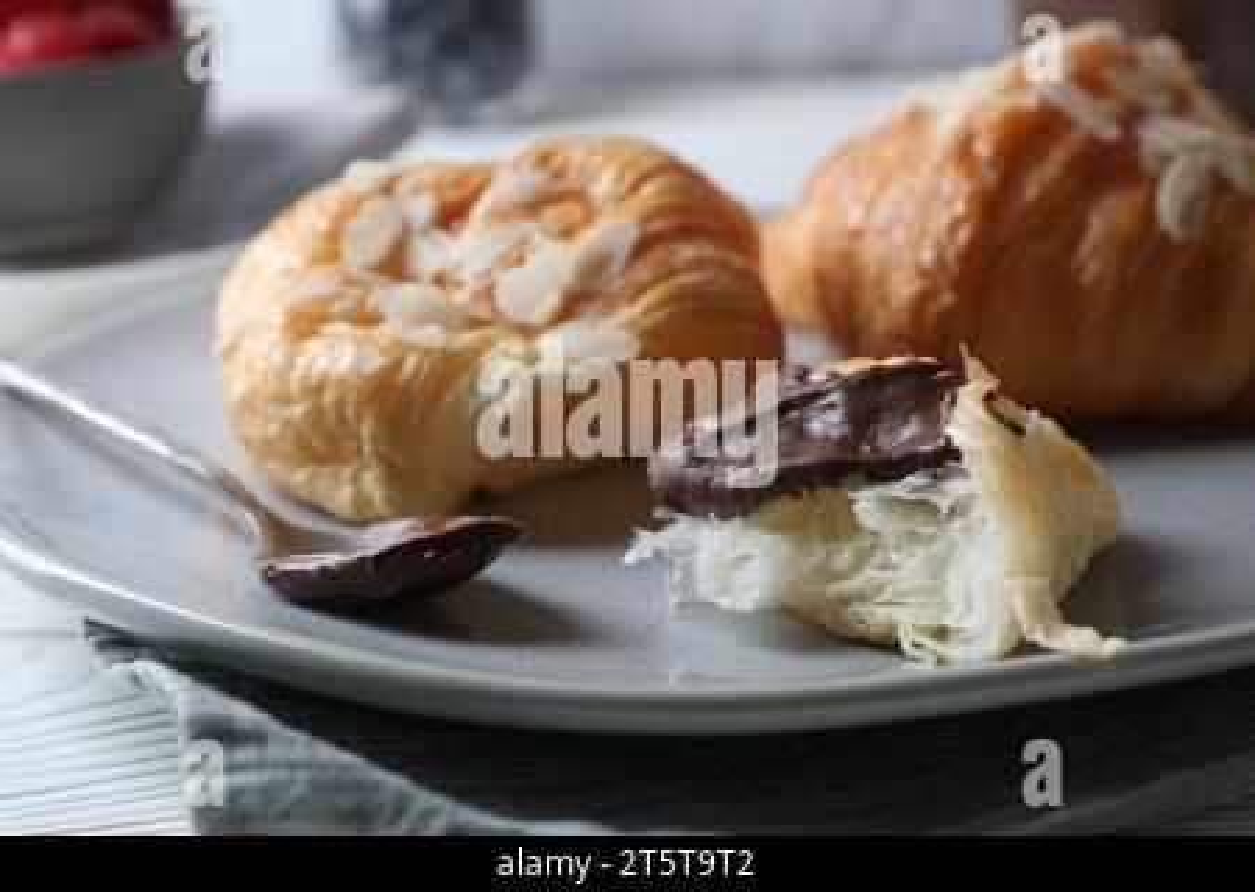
* **length (the croissant with almond flake at x=469, y=305):** 97 mm
* **the chocolate spread on croissant at x=826, y=439 actual length:** 51 mm
* **the almond flake at x=589, y=341 len:** 18 mm
* **the croissant with almond flake at x=469, y=305 → the chocolate spread on croissant at x=826, y=439 length:** 100 mm
* **viewer distance to the chocolate spread on croissant at x=826, y=439:** 488 mm
